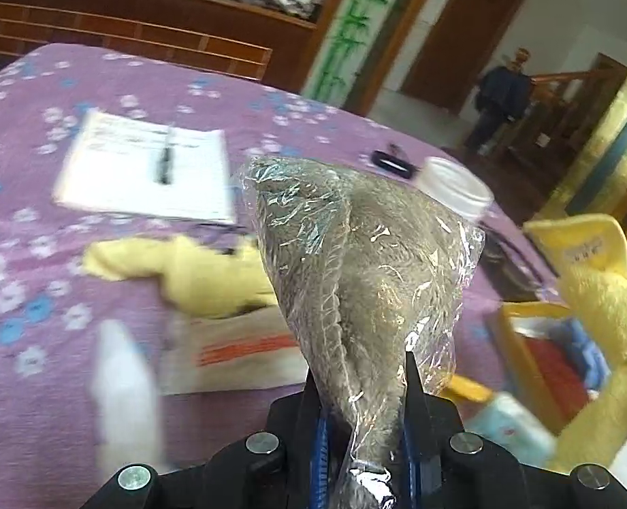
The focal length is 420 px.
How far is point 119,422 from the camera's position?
8.52 inches

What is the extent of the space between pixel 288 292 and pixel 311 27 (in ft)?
4.129

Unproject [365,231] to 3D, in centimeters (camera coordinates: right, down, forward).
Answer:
(1.6, -0.7, 13.0)

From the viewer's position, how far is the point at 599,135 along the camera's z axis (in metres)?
1.896

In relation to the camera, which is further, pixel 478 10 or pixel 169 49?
pixel 478 10

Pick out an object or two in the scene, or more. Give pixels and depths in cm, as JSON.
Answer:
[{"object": "plastic-wrapped brown plush", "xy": [365, 283], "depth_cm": 11.7}]

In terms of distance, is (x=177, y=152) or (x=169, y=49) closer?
(x=177, y=152)

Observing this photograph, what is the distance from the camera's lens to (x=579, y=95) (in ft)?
10.353

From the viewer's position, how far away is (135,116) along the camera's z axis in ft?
1.621

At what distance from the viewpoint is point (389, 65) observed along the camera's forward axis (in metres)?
1.316

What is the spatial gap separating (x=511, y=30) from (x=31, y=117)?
5.475 metres

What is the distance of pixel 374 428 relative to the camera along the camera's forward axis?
9.1 cm

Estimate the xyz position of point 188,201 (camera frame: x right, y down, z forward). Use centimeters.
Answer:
(-12.2, -5.1, 39.6)

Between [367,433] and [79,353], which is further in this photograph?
[79,353]

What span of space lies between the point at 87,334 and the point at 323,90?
1386 millimetres

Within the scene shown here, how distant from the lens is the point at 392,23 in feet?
4.157

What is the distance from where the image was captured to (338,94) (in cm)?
148.4

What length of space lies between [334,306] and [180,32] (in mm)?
1216
